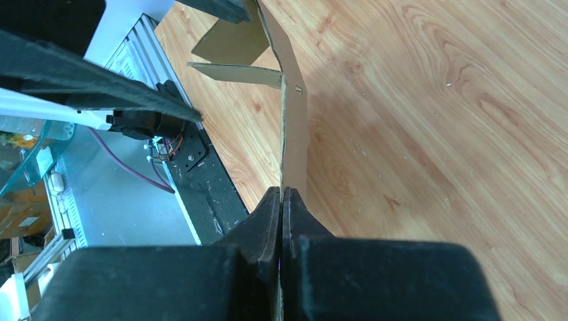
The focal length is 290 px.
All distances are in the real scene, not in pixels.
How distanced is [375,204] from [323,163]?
0.304 ft

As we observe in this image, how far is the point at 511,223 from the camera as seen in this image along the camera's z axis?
1.024 ft

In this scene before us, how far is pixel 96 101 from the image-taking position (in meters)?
0.14

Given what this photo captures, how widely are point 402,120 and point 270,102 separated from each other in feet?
0.69

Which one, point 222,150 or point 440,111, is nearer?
point 440,111

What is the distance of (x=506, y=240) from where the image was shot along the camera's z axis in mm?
313

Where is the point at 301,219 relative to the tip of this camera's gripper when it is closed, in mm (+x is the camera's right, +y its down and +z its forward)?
(13, 2, -53)

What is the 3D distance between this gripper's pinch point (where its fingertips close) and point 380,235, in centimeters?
28.1

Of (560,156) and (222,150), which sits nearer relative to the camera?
(560,156)

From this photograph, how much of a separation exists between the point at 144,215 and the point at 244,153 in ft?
0.94

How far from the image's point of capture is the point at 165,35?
63.2 cm

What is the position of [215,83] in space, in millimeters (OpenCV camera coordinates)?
(-125, -143, 546)

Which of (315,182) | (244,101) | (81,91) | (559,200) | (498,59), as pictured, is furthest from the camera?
(244,101)

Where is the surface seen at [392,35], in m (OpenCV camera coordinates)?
(0.153, -0.168, 0.390)

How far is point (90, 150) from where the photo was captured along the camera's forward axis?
2.441ft

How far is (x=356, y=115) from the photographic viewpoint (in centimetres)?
40.7

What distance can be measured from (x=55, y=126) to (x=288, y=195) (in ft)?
2.82

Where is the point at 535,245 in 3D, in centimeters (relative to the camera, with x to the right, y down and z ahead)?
(26.9, 9.1, 30.1)

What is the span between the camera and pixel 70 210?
768 millimetres

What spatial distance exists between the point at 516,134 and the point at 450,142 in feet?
0.21

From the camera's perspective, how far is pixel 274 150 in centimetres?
47.0

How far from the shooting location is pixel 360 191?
1.299 feet

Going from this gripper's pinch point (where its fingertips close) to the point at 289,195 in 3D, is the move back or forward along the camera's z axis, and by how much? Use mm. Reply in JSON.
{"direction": "back", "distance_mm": 26}

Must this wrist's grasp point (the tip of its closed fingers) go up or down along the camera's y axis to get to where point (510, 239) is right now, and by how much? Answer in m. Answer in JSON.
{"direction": "down", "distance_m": 0.070}

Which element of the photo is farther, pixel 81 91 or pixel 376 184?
pixel 376 184

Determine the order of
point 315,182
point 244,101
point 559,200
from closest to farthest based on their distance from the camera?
point 559,200, point 315,182, point 244,101

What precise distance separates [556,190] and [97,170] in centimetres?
86.2
